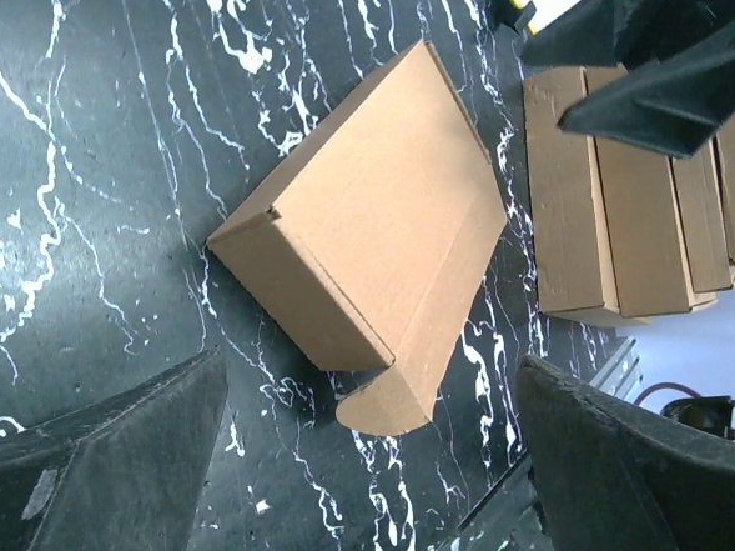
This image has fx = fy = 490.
**Which horizontal direction does the thin cardboard @ x=570, y=228 take toward the box @ x=362, y=244 in this image, right or left?**
left

**Judging by depth from the camera, is the box @ x=362, y=244 closer or farther than the thin cardboard @ x=570, y=228?**
closer

